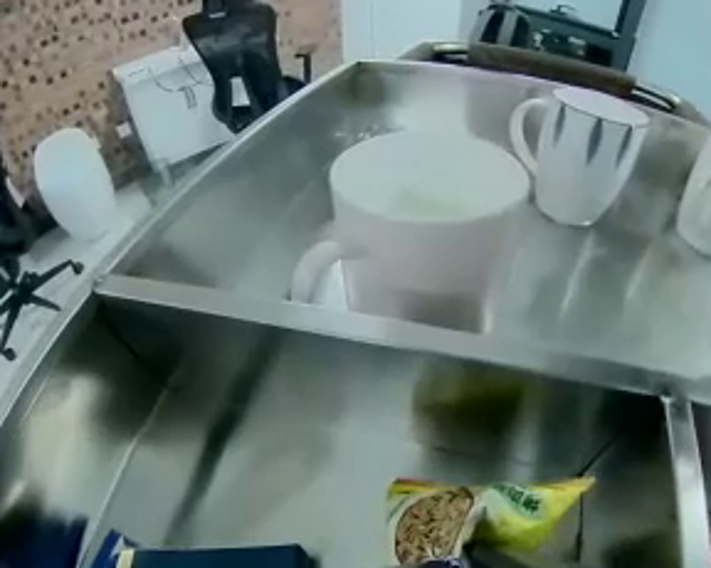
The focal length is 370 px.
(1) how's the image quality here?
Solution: it's fairly soft and a bit blurry, with bright glare reflecting off the metal.
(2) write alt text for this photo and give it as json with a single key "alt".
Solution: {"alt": "white mugs and a yellow-green snack packet in a divided metal tray, with office chairs in the background"}
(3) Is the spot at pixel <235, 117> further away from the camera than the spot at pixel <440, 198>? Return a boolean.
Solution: True
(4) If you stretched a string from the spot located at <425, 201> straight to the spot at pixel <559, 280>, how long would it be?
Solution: Approximately 15.7 cm.
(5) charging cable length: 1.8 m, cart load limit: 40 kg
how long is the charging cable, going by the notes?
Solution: 1.8 m
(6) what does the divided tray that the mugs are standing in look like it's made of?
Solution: it looks like shiny metal, probably stainless steel.
